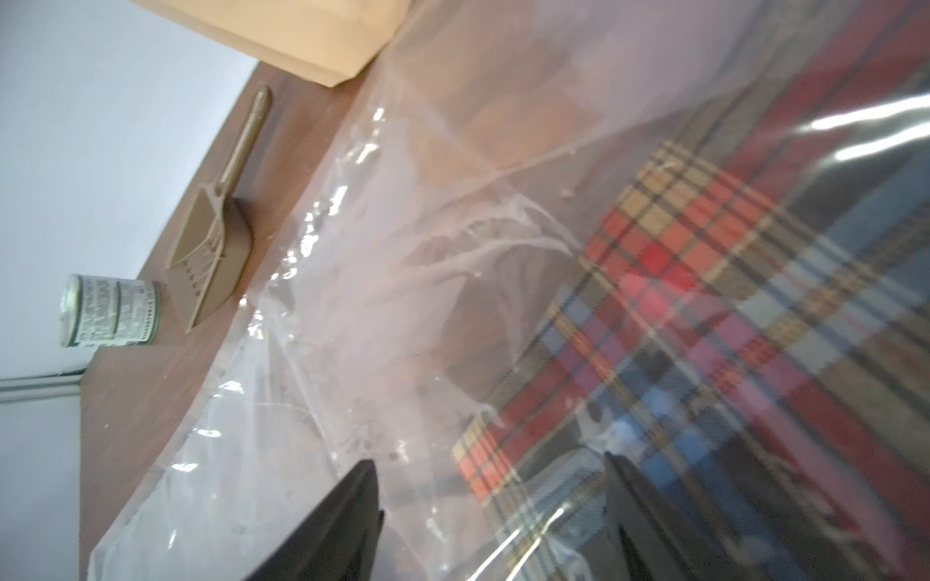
How much reach is still needed along the approach axis to get level with the multicolour plaid shirt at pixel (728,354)?
around 1.6cm
how much left or right till im lined up with the multicolour plaid shirt
right by 7.5cm
If I want the jaws centered on the multicolour plaid shirt vertically in the wrist view, how far up or down do I go?
up by 2.9cm
